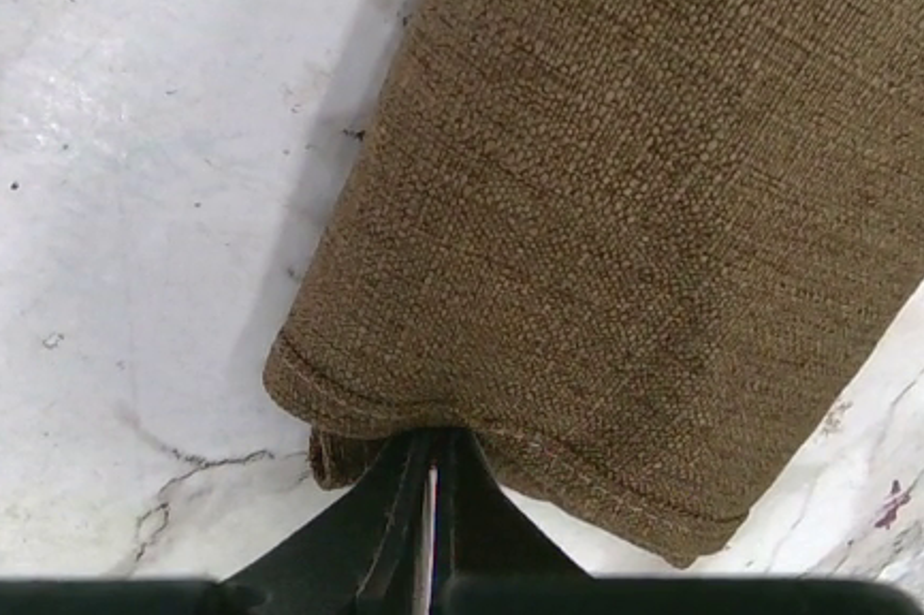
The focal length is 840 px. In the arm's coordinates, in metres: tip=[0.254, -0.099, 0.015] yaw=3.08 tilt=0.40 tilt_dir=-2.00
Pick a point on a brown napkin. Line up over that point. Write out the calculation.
Brown napkin: at (726, 62)
Spot straight below the gripper: (433, 425)
Error right in the picture ≈ 0.036 m
Error up in the picture ≈ 0.067 m
Picture right, in the arm's axes = (cos(yaw), sin(yaw)) = (cos(3.08), sin(3.08)) = (-0.998, 0.062)
Picture up, in the arm's axes = (-sin(yaw), cos(yaw)) = (-0.062, -0.998)
Move = error right · picture right + error up · picture up = 0.036 · (-0.998, 0.062) + 0.067 · (-0.062, -0.998) = (-0.040, -0.065) m
Goal = tip + move = (0.254, -0.099) + (-0.040, -0.065) = (0.214, -0.164) m
Distance to move = √((-0.040)² + (-0.065)²) = 0.076 m
Lined up before the move (within 0.02 m)? 0.076 ≥ 0.02, so no
